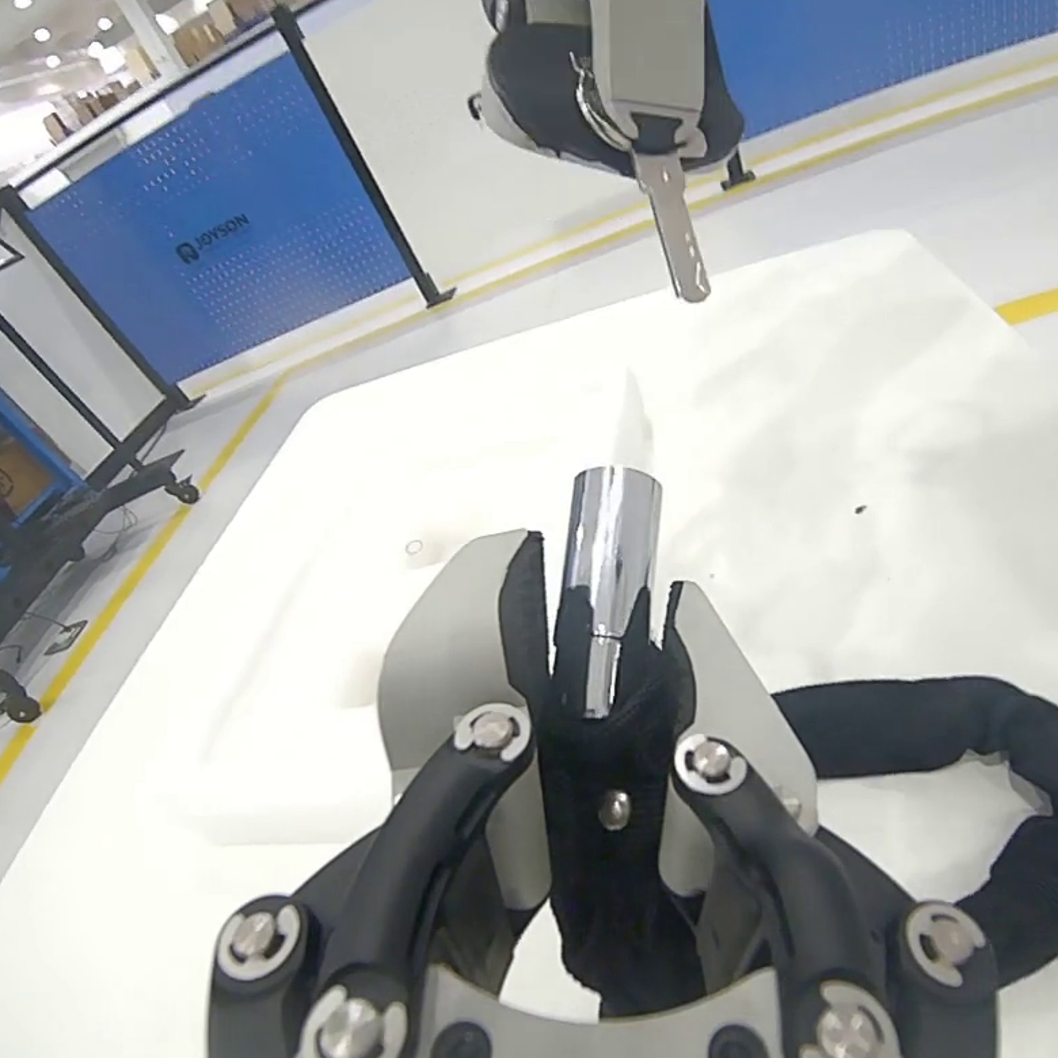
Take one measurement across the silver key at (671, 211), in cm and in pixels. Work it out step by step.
True size ≈ 3.1 cm
Edges: (653, 155), (702, 300)
Size in the image = √((702 - 653)² + (300 - 155)²) = 153 px
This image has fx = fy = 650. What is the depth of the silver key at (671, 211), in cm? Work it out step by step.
Depth = focal length · true size / size in the image = 650 · 3.1 / 153 = 13.2 cm
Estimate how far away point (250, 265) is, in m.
2.880
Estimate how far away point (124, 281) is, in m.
2.911
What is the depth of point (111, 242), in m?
2.785
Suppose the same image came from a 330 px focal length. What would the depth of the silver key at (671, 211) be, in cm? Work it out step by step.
Depth = focal length · true size / size in the image = 330 · 3.1 / 153 = 6.7 cm
